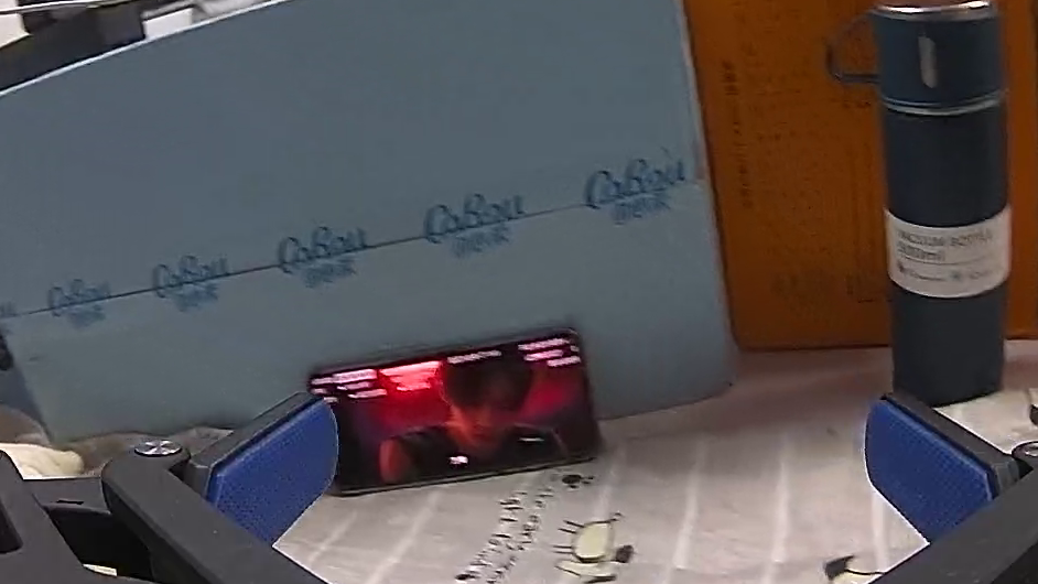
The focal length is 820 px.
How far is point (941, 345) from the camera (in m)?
0.399
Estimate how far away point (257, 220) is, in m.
0.428
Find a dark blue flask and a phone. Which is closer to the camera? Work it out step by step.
Dark blue flask: at (942, 196), depth ≈ 37.0 cm
Phone: at (465, 423), depth ≈ 44.7 cm
Comparison: 37.0 < 44.7
Closer: dark blue flask
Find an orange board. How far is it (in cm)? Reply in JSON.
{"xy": [799, 130], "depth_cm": 46.6}
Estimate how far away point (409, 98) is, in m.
0.413
